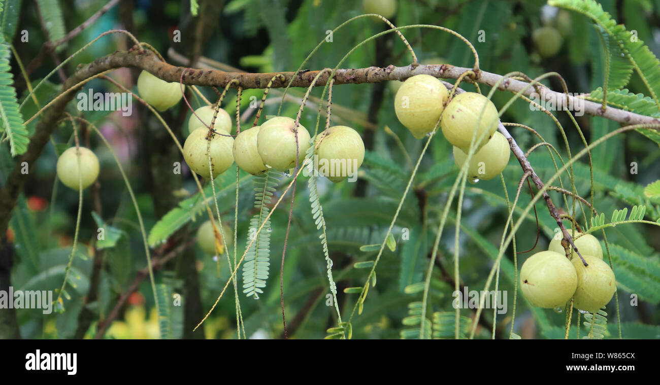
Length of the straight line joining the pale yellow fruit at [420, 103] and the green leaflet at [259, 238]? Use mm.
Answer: 113 mm.
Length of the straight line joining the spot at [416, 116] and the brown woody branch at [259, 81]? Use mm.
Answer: 89 mm.
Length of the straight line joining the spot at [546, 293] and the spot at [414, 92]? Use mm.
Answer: 112 mm.
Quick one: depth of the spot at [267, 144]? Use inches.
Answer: 15.7 in.
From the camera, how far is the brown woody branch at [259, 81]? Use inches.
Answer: 16.9 in.
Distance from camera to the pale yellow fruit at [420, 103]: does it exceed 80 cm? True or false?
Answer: False.
